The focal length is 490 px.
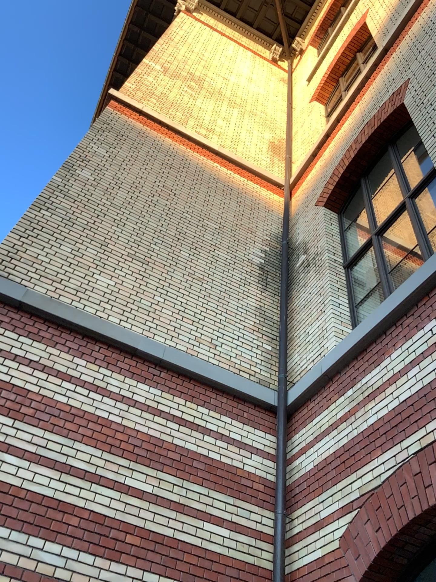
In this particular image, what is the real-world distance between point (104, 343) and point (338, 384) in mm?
2290

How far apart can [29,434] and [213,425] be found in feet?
5.63

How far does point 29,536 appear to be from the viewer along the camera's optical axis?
11.3 feet

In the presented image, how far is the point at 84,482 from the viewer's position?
384cm

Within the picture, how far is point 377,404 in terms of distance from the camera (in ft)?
12.8

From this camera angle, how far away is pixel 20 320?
4.57 m

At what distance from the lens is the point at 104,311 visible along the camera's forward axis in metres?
4.99

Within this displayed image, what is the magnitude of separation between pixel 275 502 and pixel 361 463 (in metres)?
1.06

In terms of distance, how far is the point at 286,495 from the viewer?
4453mm

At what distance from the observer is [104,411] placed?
14.2 ft

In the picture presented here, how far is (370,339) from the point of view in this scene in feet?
14.3

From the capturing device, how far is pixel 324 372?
4785 mm

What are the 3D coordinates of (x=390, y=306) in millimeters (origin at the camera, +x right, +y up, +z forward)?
(1487, -184, 4160)

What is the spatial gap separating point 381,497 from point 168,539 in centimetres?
168

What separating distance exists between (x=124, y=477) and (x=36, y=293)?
6.51 feet

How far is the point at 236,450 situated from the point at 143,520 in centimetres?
117

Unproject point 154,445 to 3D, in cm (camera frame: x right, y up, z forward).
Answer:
(-56, -143, 434)

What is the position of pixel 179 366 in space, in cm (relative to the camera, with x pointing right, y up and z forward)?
(-39, -82, 497)
